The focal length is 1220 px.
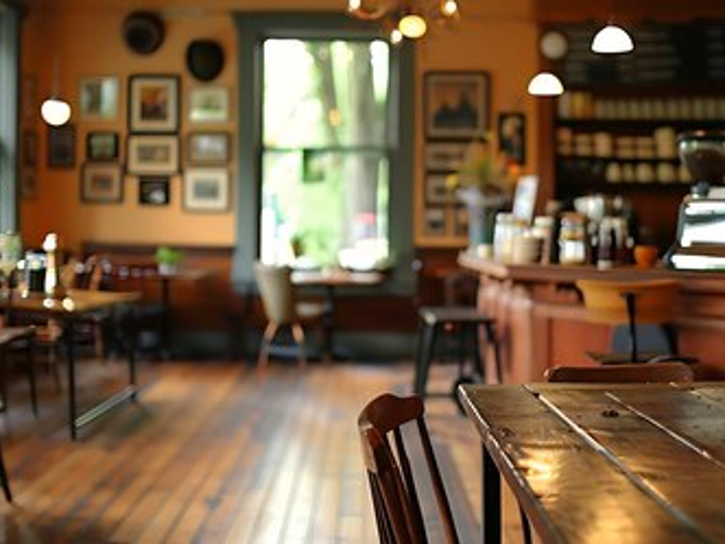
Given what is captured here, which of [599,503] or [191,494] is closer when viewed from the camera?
[599,503]

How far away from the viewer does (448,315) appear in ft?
24.4

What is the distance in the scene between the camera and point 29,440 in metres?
6.61

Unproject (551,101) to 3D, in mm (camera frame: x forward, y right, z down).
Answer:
(10009, 1551, -1398)

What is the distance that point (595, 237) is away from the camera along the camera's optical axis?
6.33 meters

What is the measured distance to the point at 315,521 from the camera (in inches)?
193

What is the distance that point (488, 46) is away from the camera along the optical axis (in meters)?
10.7

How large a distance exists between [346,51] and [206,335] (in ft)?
9.26

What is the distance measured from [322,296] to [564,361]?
16.3ft

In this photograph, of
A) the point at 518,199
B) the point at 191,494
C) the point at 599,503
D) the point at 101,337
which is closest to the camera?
the point at 599,503

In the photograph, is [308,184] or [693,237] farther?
[308,184]

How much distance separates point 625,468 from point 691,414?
0.68 meters

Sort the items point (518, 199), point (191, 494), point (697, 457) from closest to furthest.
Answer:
point (697, 457) → point (191, 494) → point (518, 199)

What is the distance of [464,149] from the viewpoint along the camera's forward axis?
35.3 feet

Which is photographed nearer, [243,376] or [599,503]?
[599,503]

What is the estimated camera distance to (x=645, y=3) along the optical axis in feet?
32.8

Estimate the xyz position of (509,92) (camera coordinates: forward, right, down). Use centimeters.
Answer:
(1073, 130, -157)

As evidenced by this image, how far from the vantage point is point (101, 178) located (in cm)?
1091

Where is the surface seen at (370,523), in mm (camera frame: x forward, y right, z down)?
(4872, 31, 999)

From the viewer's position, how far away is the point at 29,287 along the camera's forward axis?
7.08 meters

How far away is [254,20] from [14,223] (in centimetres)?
269

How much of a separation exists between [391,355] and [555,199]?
2027mm

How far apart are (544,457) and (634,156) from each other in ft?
27.2
